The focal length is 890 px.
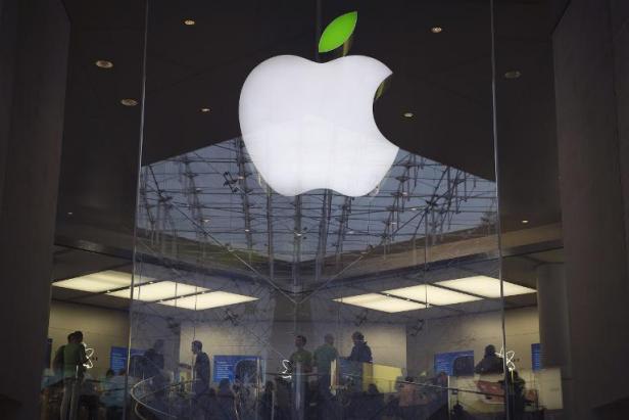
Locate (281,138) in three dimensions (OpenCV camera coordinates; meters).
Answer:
(-0.33, -0.71, 8.83)

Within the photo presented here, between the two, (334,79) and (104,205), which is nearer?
(334,79)

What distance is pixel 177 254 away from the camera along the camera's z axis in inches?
357

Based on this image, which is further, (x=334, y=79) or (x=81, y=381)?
(x=81, y=381)

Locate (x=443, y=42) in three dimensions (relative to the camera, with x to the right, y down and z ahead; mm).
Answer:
(1546, -2004, 10625)

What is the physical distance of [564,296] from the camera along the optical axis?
69.9 feet

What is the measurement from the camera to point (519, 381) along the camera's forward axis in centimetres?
1390

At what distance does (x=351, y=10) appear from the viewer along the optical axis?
9.55m

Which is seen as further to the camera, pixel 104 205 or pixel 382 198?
pixel 104 205

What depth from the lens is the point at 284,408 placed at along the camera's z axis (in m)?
8.54

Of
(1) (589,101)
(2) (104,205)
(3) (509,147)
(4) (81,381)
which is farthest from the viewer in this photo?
(2) (104,205)

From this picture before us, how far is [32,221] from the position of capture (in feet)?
29.8

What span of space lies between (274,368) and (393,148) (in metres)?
2.58

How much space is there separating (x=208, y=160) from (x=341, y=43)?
6.12 feet

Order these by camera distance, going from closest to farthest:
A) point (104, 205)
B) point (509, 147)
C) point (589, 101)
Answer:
point (589, 101), point (509, 147), point (104, 205)

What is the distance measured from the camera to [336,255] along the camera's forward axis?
8906mm

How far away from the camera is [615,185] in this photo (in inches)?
320

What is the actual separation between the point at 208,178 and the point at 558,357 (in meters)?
14.0

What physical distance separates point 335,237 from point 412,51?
3082 mm

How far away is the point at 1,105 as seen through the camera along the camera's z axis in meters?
7.61

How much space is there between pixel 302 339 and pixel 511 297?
1749 cm

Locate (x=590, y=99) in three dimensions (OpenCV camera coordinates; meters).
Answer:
(2.74, -1.10, 8.82)

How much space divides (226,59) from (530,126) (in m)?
5.12
